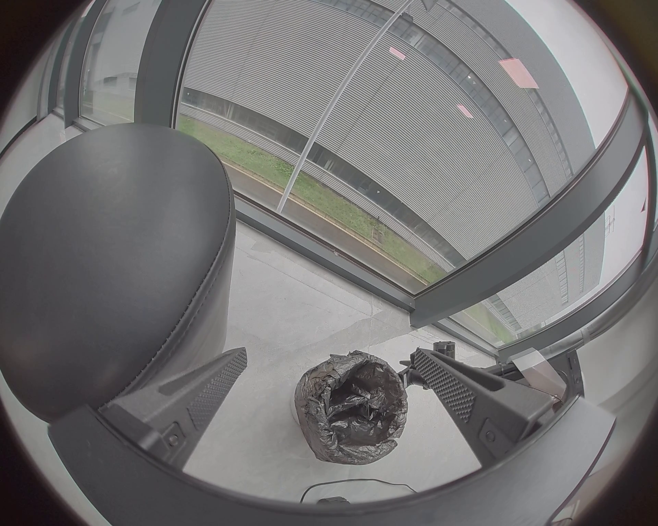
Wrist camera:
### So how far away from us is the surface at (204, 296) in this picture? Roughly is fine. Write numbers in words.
Four inches

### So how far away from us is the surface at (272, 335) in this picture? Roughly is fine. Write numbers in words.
Nineteen inches

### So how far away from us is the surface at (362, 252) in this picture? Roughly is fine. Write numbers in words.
Thirty inches

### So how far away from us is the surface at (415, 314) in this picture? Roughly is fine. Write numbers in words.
Thirty-three inches

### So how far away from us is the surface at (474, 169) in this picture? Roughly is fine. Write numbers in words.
Seventeen inches

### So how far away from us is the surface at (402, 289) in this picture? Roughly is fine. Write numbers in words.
Thirty-four inches

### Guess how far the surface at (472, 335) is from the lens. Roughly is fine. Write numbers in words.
Forty-one inches

